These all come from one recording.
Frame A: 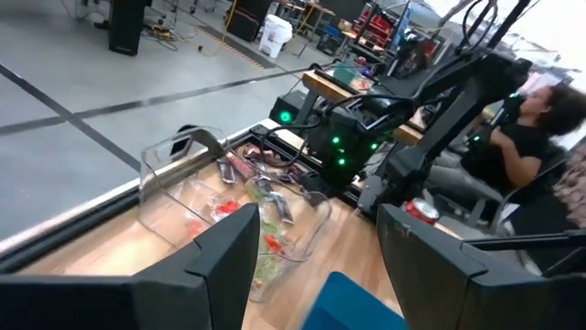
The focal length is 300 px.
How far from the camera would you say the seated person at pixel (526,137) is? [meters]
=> 1.612 m
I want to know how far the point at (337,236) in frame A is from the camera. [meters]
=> 0.591 m
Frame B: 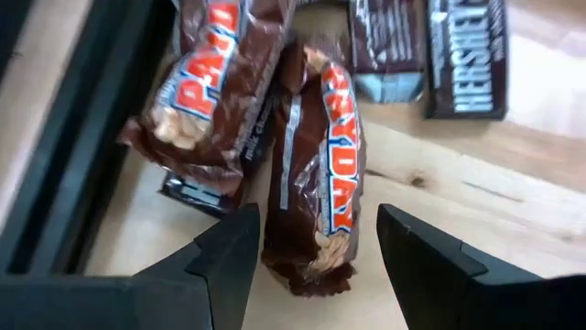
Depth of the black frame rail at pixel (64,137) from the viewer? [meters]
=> 0.097 m
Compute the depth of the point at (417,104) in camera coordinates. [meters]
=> 0.123 m
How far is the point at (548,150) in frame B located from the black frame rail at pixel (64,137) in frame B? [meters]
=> 0.187 m
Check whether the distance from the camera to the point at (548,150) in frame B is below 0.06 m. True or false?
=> false
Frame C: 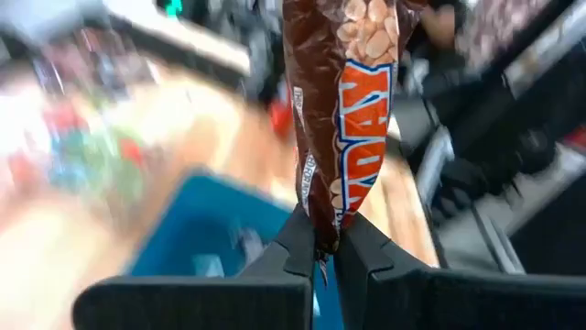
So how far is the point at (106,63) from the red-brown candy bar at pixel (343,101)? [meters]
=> 0.585 m
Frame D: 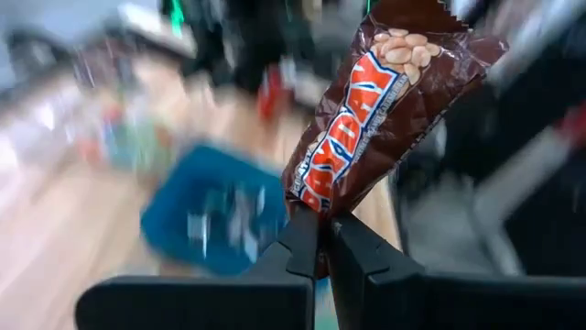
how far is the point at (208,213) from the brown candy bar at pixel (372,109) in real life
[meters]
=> 0.426 m
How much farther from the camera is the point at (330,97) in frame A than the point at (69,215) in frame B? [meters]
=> 1.599 m
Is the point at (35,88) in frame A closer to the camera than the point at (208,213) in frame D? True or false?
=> false
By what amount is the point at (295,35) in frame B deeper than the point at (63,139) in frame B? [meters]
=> 0.021 m
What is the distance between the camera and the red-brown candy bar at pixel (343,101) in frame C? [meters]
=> 0.071 m
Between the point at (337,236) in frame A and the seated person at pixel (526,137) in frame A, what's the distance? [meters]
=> 1.594 m
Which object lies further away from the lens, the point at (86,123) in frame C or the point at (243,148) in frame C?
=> the point at (243,148) in frame C
